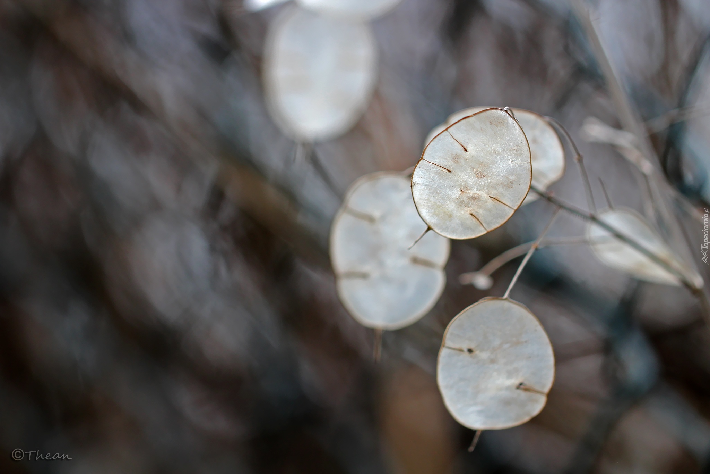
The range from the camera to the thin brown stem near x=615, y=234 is 13.9 cm.
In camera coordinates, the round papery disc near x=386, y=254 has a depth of 15.0 cm.
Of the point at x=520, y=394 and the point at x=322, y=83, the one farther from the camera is the point at x=322, y=83.
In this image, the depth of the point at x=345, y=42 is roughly 21.2 cm.
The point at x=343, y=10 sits 16.4 cm from the camera.
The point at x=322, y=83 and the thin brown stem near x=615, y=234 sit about 12.6 cm from each other.
